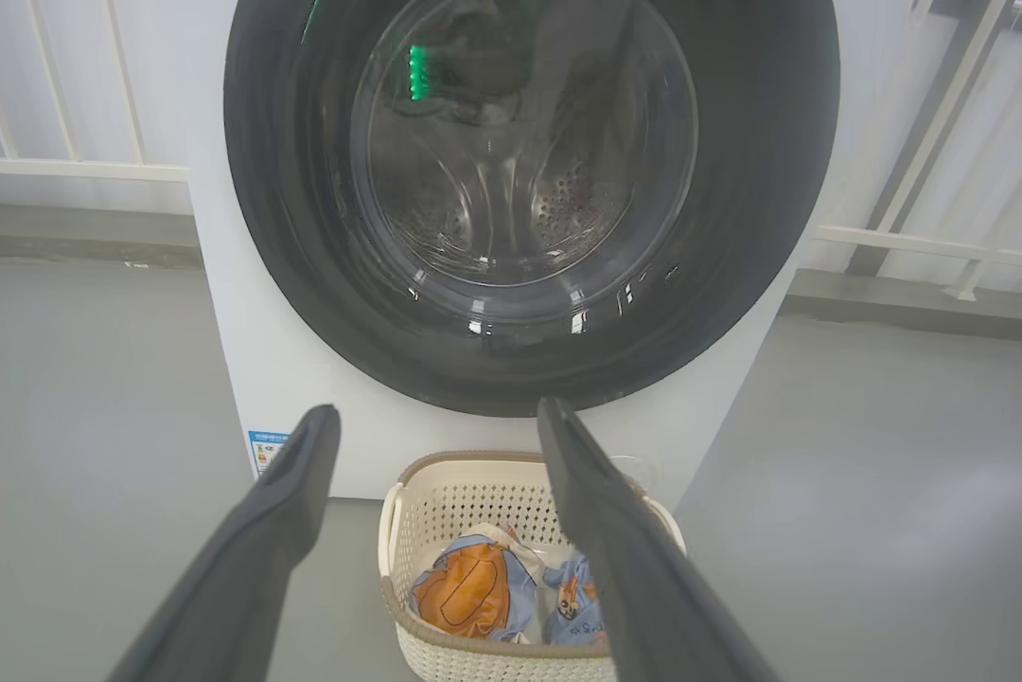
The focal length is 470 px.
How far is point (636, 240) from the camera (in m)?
0.472
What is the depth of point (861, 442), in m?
0.894
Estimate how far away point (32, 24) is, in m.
1.068
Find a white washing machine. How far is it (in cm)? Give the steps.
Pixel: (509, 176)
Endpoints: (203, 252), (793, 252)
Size in the image = 793 - 203 = 590 px
True size ≈ 55.0 cm
Distance from the camera = focal length · true size / size in the image = 470 · 55.0 / 590 = 43.8 cm
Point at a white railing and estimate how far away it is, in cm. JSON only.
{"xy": [131, 173], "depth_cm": 128.3}
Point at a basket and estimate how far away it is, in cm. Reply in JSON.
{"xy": [463, 489], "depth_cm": 59.6}
